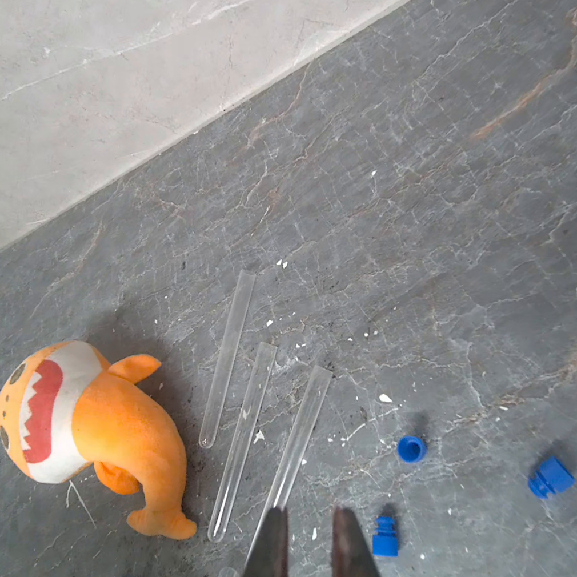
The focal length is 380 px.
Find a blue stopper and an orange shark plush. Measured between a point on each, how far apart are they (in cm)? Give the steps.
Blue stopper: at (551, 480), depth: about 20.2 cm
Orange shark plush: at (75, 413), depth: about 32.1 cm
Offset in the image plane: about 32.5 cm
Depth offset = 32.1 - 20.2 = 11.9 cm
Straight-line distance = sqrt(offset in the image plane^2 + depth offset^2) = sqrt(32.5^2 + 11.9^2) = 34.6 cm
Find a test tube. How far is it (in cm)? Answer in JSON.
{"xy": [265, 352], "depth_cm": 32.5}
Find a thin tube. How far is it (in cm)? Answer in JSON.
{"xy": [247, 278], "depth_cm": 36.1}
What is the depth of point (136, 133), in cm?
50.4
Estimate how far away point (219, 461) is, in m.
0.326
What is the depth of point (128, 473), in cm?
34.6
